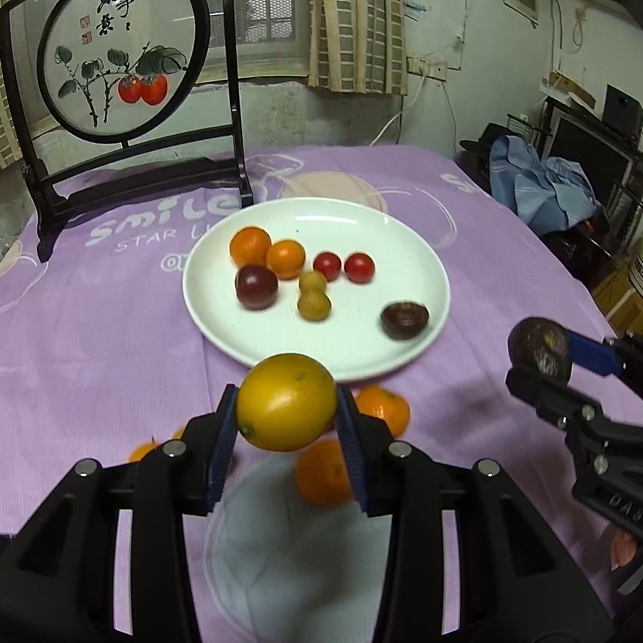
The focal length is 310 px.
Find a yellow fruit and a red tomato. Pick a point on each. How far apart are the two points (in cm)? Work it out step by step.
Yellow fruit: at (287, 398), depth: about 9.9 cm
Red tomato: at (358, 266), depth: about 28.5 cm
Gap in the image plane: about 10.1 cm
Depth gap = 28.5 - 9.9 = 18.6 cm
Straight-line distance = sqrt(gap in the image plane^2 + depth gap^2) = sqrt(10.1^2 + 18.6^2) = 21.2 cm
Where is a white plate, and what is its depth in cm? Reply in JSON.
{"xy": [350, 342], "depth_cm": 25.2}
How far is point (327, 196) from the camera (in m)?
0.406
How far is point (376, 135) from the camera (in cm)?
99.1
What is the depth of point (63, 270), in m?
0.329
